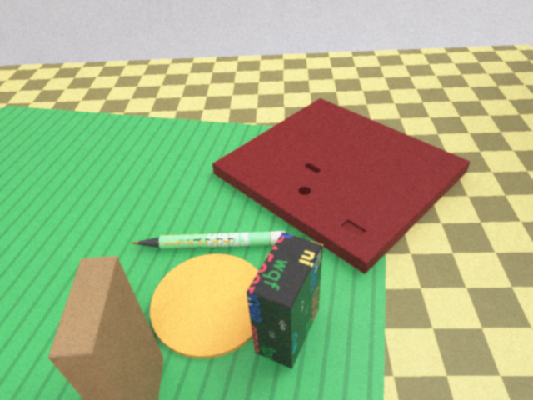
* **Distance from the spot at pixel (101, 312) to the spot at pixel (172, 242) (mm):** 169
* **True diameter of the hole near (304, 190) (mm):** 12
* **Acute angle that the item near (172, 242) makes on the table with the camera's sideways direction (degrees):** 0
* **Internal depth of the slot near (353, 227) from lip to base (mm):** 3
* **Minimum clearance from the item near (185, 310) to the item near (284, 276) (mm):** 5
